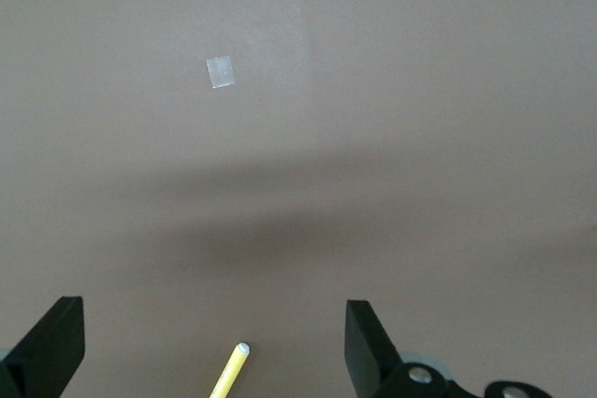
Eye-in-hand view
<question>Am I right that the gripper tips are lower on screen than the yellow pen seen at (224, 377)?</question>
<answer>No.</answer>
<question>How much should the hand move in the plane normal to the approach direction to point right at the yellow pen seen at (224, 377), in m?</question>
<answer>Left: 0.011 m and down: 0.227 m.</answer>
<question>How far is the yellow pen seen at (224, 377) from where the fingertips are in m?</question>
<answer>0.379 m.</answer>
